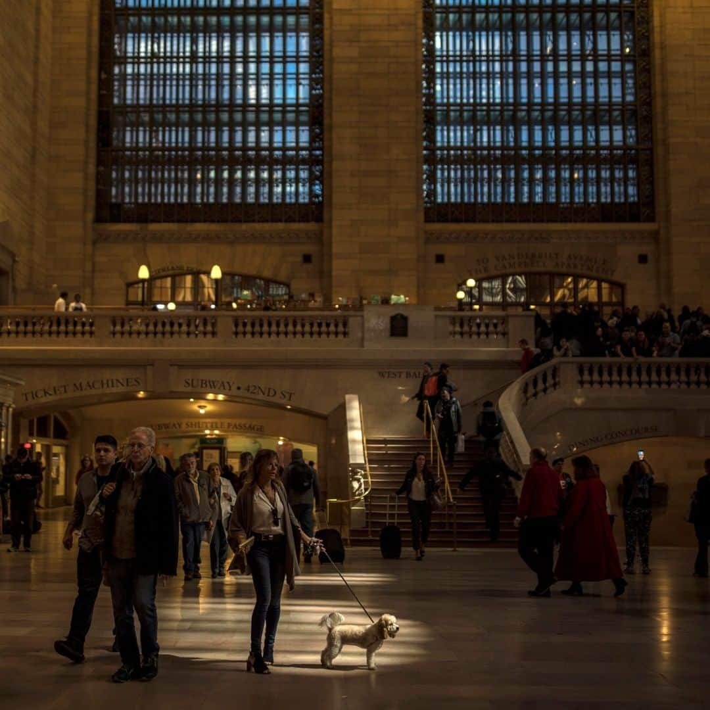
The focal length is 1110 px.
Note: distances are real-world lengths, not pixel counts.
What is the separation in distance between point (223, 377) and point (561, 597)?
1348 cm

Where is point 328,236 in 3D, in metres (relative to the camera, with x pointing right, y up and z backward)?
(-0.73, 3.24, -30.59)

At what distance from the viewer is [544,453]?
37.8 feet

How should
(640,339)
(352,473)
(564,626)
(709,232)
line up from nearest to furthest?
1. (564,626)
2. (352,473)
3. (640,339)
4. (709,232)

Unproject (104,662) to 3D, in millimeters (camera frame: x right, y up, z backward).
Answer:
(-1668, -2049, -7430)

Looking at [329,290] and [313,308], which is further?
[329,290]

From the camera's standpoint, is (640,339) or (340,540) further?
(640,339)

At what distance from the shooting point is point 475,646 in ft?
26.4

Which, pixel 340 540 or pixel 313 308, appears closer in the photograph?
pixel 340 540

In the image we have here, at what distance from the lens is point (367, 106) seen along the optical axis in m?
30.6

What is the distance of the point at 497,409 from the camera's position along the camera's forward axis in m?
21.3

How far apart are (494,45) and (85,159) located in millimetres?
11940

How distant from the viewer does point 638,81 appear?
104ft

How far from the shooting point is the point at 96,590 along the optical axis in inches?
301

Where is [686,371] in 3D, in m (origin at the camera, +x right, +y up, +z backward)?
(6.48, -0.33, -21.83)

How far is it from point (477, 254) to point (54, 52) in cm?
1311

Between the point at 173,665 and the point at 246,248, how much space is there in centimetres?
2416

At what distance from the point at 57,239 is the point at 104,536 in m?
25.0

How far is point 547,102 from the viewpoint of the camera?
31.4m

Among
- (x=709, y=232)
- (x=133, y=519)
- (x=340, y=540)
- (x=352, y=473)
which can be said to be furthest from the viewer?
(x=709, y=232)

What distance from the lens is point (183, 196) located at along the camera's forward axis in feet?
103

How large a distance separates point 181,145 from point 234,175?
172 cm

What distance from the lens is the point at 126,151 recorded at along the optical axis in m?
31.5
